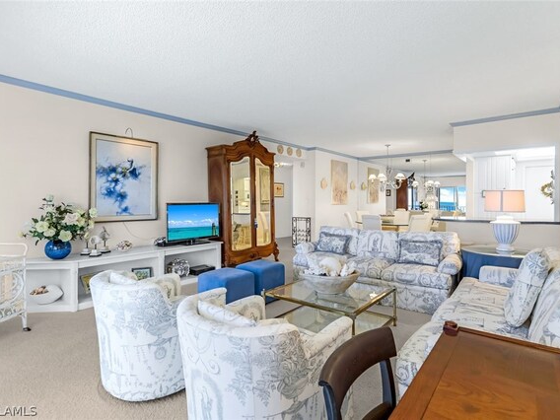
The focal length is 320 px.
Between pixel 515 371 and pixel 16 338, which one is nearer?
pixel 515 371

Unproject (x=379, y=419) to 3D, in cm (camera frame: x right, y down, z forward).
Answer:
(33, 69, 104)

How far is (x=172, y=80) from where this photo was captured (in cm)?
349

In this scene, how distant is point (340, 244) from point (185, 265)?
7.63ft

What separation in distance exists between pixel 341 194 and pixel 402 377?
7387 millimetres

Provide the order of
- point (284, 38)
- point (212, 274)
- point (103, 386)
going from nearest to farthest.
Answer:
point (103, 386), point (284, 38), point (212, 274)

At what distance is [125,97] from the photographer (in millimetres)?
4037

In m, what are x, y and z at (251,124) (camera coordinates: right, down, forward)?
(-0.49, -1.49, 5.50)

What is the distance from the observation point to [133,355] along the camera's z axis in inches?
72.8

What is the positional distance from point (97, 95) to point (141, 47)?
1.62 m

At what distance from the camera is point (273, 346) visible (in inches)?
45.6

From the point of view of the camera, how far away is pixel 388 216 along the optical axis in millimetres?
9400

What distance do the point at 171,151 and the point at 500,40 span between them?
14.1ft

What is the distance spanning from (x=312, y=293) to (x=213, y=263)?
2572 mm

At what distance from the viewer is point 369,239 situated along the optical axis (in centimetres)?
451

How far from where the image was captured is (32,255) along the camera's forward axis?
3670 millimetres

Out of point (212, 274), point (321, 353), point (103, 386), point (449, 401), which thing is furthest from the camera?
point (212, 274)

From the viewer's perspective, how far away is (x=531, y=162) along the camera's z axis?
6625 mm

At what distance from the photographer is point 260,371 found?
117cm

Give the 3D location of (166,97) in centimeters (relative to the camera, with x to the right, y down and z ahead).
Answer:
(-146, -145, 405)

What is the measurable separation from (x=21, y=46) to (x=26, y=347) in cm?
257

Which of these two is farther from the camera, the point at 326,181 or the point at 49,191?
the point at 326,181

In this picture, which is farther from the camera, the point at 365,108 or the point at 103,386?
the point at 365,108
